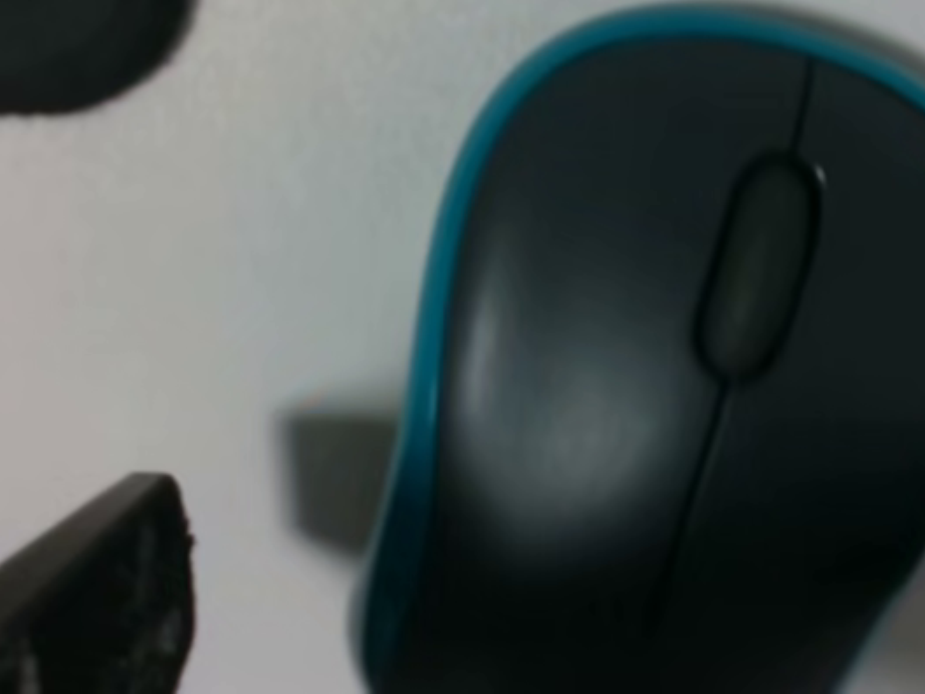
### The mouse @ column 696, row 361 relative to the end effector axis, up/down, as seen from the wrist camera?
Around 3.1 cm up, I think.

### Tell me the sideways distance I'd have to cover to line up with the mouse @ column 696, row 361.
Just about 0.8 cm right.

